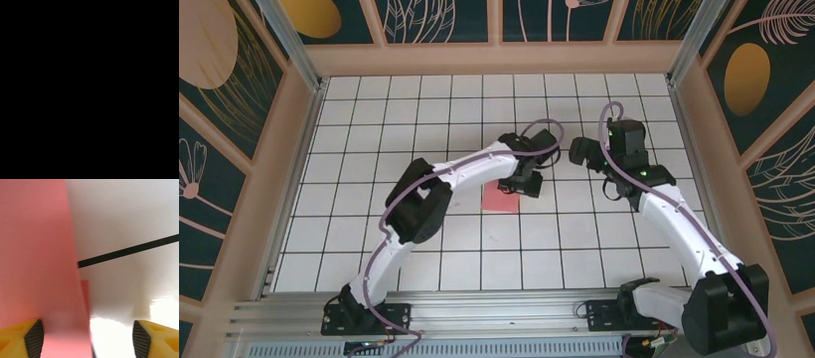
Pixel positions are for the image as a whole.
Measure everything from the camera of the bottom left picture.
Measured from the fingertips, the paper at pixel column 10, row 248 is 6 cm away.
